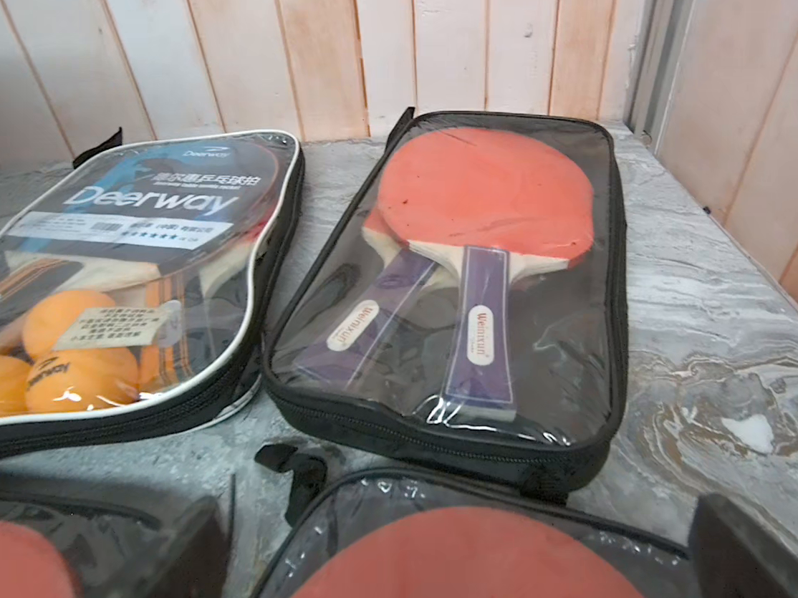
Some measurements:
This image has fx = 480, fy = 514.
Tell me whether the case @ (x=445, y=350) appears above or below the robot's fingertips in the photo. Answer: The case @ (x=445, y=350) appears above the robot's fingertips in the photo.
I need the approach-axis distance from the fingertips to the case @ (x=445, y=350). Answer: About 121 millimetres, forward only.
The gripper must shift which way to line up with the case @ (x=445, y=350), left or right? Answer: Easy: left.
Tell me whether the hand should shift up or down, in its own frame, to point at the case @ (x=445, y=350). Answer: Move down.
